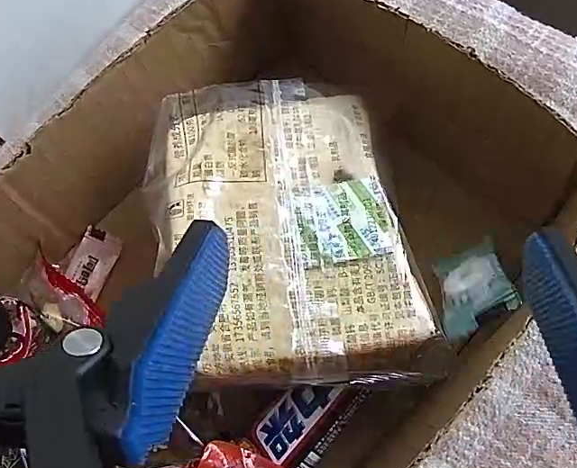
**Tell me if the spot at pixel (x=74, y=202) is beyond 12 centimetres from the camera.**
yes

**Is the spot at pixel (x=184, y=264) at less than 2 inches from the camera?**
no

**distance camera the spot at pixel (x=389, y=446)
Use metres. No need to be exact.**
0.18 metres

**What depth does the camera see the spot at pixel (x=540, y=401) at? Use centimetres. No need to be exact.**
19 centimetres

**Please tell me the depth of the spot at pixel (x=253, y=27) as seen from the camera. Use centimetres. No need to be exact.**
24 centimetres

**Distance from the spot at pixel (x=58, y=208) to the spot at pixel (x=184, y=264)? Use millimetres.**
149 millimetres

